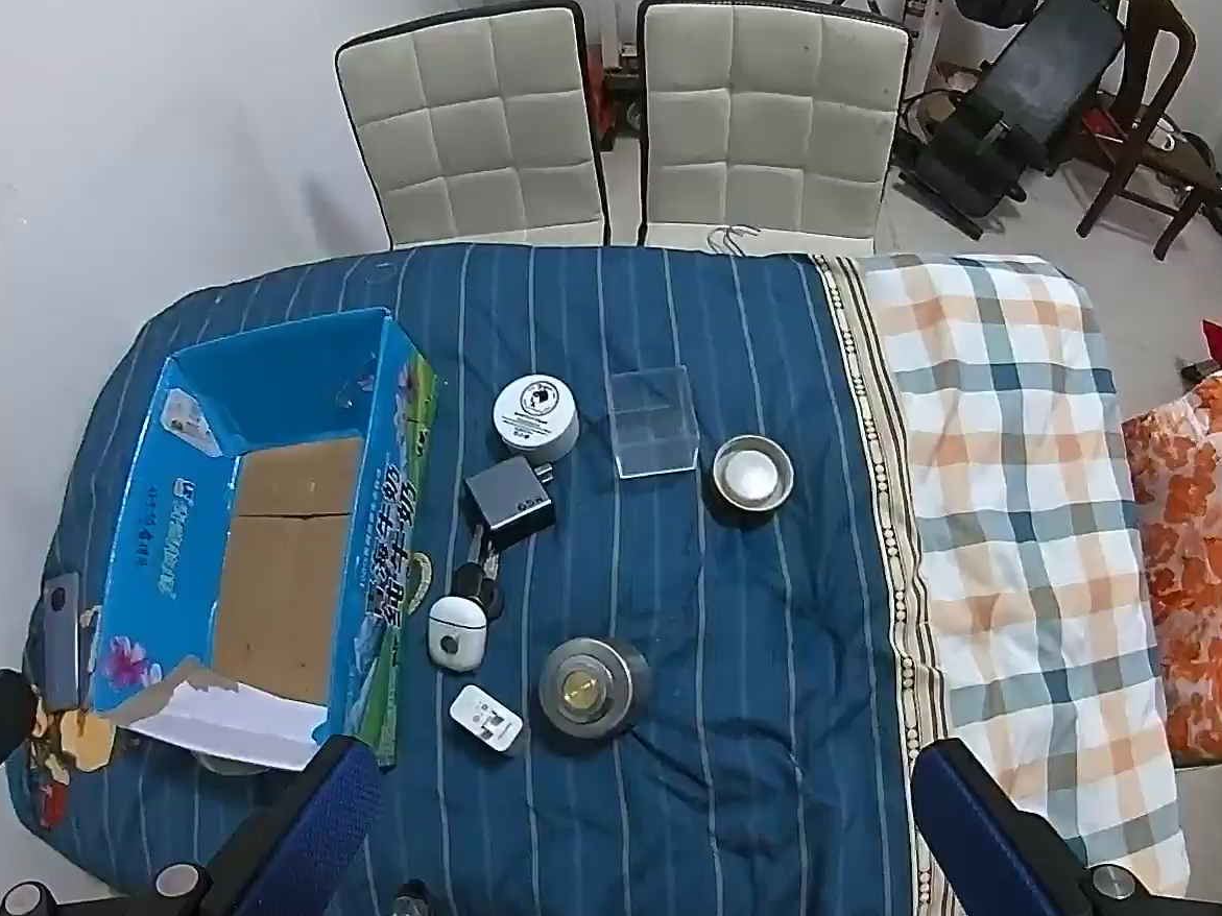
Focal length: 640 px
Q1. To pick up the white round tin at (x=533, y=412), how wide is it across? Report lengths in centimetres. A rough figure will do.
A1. 7 cm

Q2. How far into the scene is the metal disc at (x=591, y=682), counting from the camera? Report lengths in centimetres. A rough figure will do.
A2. 43 cm

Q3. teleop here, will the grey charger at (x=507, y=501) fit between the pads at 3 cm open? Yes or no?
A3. no

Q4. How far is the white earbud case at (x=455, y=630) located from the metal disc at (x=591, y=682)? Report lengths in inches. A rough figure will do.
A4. 4 in

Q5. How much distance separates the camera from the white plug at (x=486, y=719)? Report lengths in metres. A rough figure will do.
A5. 0.42 m

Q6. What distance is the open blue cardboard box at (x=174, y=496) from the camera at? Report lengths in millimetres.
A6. 466 mm

